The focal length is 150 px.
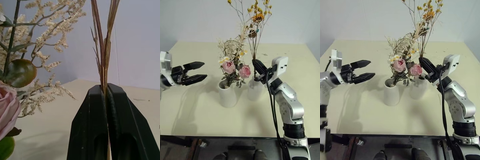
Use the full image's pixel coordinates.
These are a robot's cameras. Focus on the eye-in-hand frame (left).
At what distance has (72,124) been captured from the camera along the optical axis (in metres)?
0.07

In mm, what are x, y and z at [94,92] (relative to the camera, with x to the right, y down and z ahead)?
(8, 7, 80)

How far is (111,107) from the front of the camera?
71 millimetres

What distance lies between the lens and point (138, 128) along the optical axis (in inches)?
2.35

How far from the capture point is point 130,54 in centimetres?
64.7

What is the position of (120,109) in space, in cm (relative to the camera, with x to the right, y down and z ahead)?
(1.9, 1.4, 6.6)

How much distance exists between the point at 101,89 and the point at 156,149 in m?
0.04

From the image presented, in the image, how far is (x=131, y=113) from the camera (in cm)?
6.4

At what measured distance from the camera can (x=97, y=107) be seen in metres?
0.07

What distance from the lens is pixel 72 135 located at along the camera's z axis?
62 millimetres

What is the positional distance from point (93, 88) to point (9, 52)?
156mm

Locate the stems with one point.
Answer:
(103, 48)

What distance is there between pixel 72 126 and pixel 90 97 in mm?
17

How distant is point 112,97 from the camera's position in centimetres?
7.4
